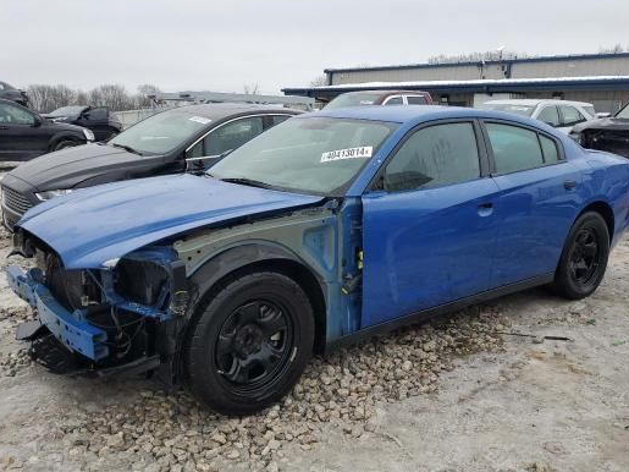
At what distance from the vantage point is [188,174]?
4.24m

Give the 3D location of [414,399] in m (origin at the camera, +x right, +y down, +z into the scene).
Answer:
(0.58, 0.95, 3.42)

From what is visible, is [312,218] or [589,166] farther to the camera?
[589,166]

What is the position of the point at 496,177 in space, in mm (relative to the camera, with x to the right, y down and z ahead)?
(1272, -405, 4119)

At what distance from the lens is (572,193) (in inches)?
183

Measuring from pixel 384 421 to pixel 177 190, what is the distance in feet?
5.95

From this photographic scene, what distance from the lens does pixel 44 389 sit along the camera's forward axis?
11.1 feet

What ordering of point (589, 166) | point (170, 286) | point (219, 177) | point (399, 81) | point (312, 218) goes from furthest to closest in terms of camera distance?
point (399, 81) > point (589, 166) > point (219, 177) > point (312, 218) > point (170, 286)

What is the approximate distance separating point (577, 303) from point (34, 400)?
418 centimetres

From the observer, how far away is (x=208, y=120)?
21.6ft

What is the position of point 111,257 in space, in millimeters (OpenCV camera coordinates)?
(-934, 99, 2730)

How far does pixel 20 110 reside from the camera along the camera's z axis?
12064mm

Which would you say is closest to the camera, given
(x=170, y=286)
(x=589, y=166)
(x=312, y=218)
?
(x=170, y=286)

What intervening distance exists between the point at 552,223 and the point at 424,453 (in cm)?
237

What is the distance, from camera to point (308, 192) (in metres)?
3.47

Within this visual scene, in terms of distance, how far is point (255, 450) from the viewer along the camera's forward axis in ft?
9.51

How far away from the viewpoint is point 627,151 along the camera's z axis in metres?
7.73

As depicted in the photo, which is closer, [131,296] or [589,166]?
[131,296]

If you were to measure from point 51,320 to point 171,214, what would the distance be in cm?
81

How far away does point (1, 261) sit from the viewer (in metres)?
5.93

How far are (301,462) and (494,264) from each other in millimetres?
2073

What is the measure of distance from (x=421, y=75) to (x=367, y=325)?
3329 cm

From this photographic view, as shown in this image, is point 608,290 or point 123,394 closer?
point 123,394
